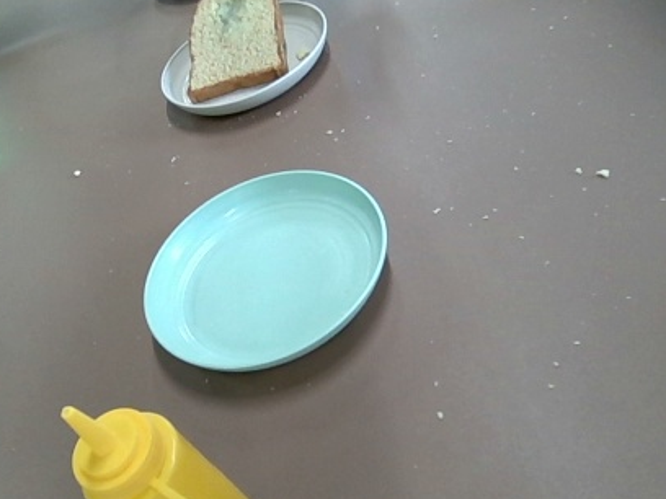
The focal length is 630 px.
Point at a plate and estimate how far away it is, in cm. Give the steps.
Position in the image: (273, 266)
Opposite edges: (150, 329), (381, 214)
Size in the image = sqrt((381 - 150)^2 + (329 - 214)^2) = 258 px
Real size: about 19.6 cm
Distance = focal length * real size / size in the image = 630 * 19.6 / 258 = 47.9 cm
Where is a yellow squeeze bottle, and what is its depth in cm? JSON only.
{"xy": [142, 475], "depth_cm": 25.7}
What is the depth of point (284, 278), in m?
0.499
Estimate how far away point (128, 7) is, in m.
0.965
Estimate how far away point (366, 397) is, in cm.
41.6
